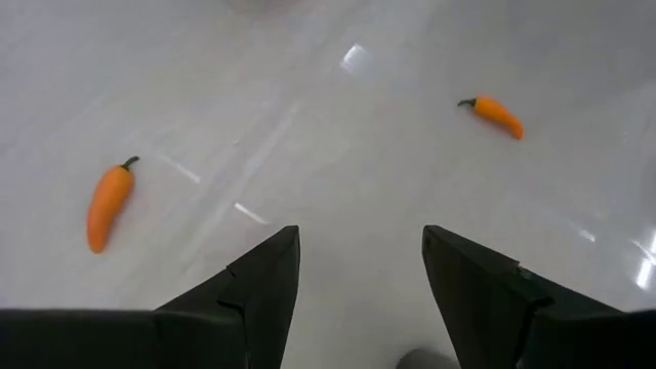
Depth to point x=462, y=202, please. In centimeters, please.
The depth is 26.4 centimeters.
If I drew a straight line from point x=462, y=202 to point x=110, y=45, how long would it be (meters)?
Best guess: 0.285 meters.
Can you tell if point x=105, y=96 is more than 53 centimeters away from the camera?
No.
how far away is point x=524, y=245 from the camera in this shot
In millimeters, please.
I'd say 269 millimeters.
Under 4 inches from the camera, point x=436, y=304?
No.
